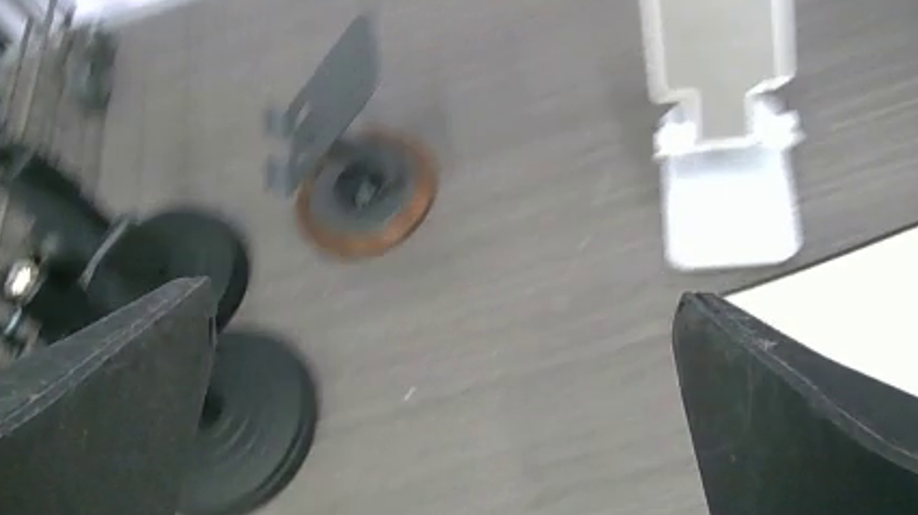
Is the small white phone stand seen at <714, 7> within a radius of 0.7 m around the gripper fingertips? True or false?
true

